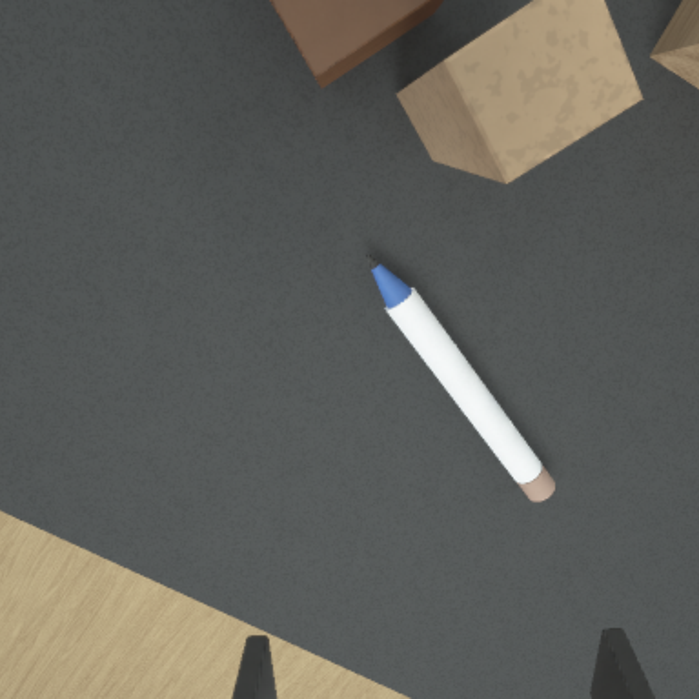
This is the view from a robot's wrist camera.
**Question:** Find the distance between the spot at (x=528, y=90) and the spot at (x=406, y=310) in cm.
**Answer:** 11.8

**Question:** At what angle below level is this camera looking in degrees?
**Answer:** 69

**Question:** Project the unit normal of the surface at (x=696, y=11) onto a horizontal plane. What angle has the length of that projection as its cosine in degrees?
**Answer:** 0

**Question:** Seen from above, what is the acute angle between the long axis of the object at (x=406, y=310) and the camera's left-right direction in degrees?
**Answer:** 53

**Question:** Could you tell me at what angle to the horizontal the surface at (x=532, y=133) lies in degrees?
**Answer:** 0

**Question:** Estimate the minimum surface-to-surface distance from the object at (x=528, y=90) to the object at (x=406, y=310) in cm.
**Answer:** 4.2

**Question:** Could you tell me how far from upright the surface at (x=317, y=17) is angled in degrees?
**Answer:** 90

